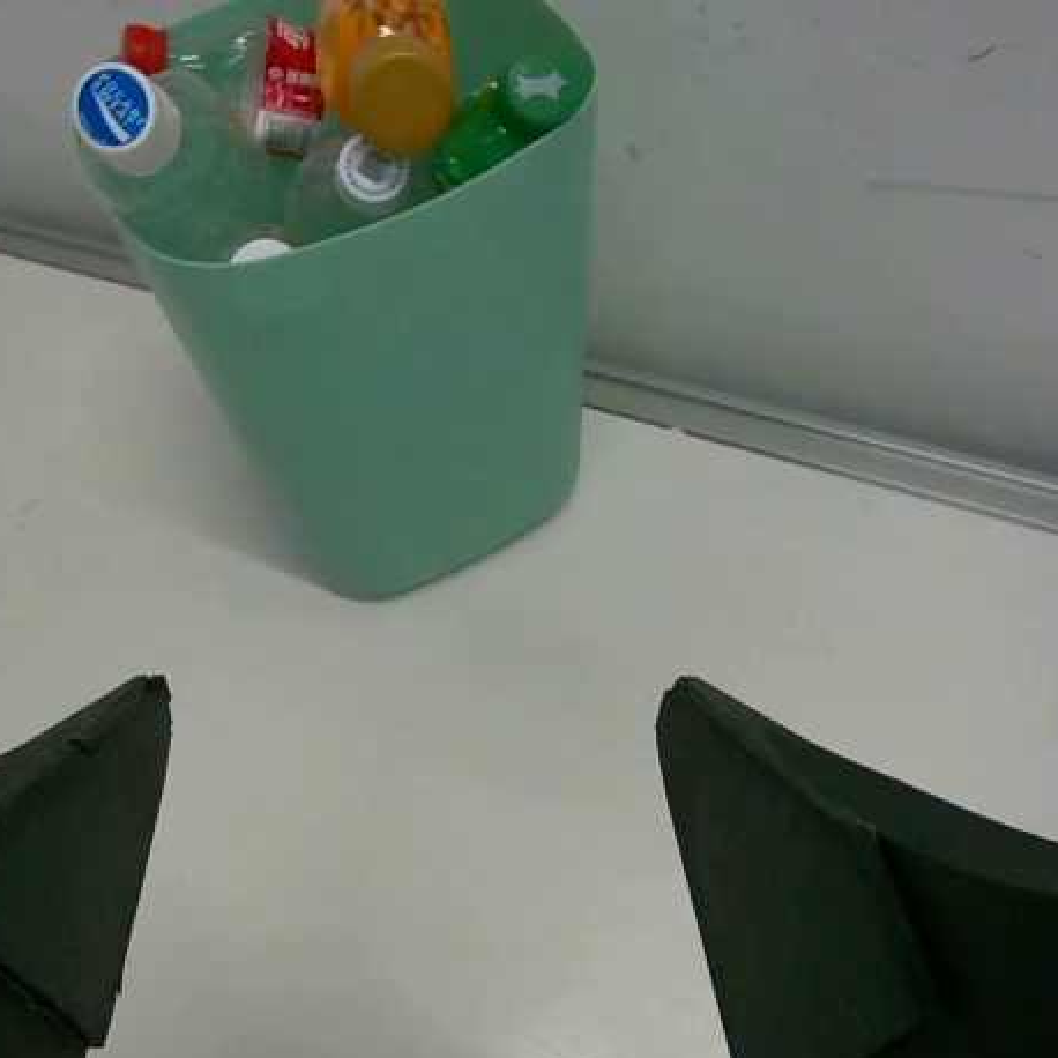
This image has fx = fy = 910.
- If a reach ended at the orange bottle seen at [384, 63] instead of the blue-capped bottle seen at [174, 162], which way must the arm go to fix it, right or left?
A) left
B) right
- A
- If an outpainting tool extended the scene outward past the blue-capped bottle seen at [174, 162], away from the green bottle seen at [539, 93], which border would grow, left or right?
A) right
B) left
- B
